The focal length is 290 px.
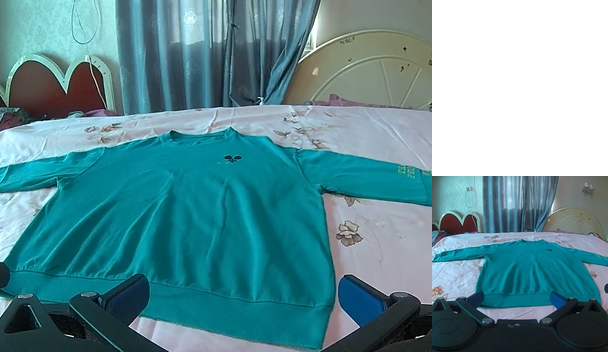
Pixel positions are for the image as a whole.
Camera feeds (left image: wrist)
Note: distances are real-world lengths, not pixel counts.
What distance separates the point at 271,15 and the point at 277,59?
0.31m

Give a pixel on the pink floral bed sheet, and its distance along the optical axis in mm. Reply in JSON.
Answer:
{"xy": [418, 250], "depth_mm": 323}

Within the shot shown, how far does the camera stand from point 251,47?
69.90 inches

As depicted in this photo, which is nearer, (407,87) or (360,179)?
(360,179)

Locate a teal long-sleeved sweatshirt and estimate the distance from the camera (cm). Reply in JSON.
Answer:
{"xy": [187, 219], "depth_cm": 42.9}

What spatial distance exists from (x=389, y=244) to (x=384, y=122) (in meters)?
0.59

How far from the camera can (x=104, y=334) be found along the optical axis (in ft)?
0.21

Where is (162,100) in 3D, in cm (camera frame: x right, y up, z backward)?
(-37.8, 53.6, -196.5)

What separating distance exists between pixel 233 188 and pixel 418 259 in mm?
322

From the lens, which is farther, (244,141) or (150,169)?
(244,141)

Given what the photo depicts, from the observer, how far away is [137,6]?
1.62 m

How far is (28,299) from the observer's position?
7.5cm

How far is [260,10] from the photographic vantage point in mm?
1657

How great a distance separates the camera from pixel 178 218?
0.43m

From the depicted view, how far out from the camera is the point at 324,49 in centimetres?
173.3

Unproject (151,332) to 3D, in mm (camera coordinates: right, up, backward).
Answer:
(-71, -159, -263)

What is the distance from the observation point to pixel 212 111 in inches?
34.85

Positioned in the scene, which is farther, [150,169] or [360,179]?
[150,169]

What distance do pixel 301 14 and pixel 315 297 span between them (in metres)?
1.87
